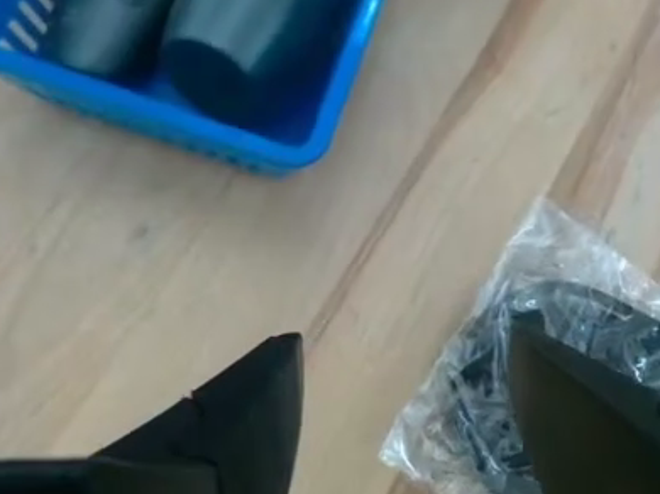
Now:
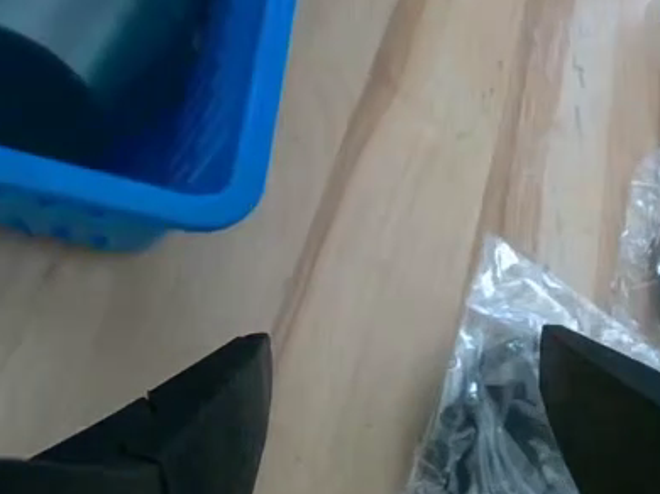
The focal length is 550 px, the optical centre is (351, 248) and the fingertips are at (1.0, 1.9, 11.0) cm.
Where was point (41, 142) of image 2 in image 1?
[229, 107]
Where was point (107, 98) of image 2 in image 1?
[261, 84]
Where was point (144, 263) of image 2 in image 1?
[284, 184]
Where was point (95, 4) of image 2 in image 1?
[258, 27]
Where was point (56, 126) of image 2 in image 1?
[236, 98]
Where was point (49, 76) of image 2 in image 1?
[230, 72]
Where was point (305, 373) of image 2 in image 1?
[380, 278]
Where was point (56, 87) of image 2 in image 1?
[234, 78]
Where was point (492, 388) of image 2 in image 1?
[511, 313]
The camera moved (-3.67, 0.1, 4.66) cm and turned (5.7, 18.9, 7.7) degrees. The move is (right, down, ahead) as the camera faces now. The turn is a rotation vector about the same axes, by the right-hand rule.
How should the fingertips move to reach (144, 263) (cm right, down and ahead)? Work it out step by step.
In image 1: (284, 184)
Lens distortion: small
Without the rotation = (284, 184) rotated by (-5.7, -18.9, -7.7) degrees = (81, 259)
Parallax in x = 81 - 144 = -63 px
Pixels from centre = 81 - 351 = -270 px
Depth = (focal length * move right - pixels from centre * move ahead) / parallax = (550 * (-3.67) - (-270) * 4.66) / (-63) = (-2018.5 - (-1258.2)) / (-63) = -760.3 / (-63) = 12.1 cm
Right of the camera = (x - centre x) * depth / focal length = (144 - 351) * 12.1 / 550 = -4.6 cm
Down from the camera = (y - centre y) * depth / focal length = (263 - 248) * 12.1 / 550 = 0.3 cm
From the fingertips = (right, down, depth) - fingertips = (-4.6, 0.3, 12.1) - (1.0, 1.9, 11.0) = (-5.6, -1.6, 1.1) cm
Between the fingers? no
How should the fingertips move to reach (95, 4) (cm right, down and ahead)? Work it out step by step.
In image 1: (258, 27)
Lens distortion: small
Without the rotation = (258, 27) rotated by (-5.7, -18.9, -7.7) degrees = (31, 93)
Parallax in y = 93 - 4 = 89 px
Pixels from centre = 93 - 248 = -155 px
Depth = (focal length * move down - pixels from centre * move ahead) / parallax = (550 * 0.1 - (-155) * 4.66) / 89 = (55 - (-722.3)) / 89 = 777.3 / 89 = 8.7 cm
Right of the camera = (x - centre x) * depth / focal length = (95 - 351) * 8.7 / 550 = -4.0 cm
Down from the camera = (y - centre y) * depth / focal length = (4 - 248) * 8.7 / 550 = -3.9 cm
From the fingertips = (right, down, depth) - fingertips = (-4.0, -3.9, 8.7) - (1.0, 1.9, 11.0) = (-5.0, -5.8, -2.3) cm
Between the fingers? no
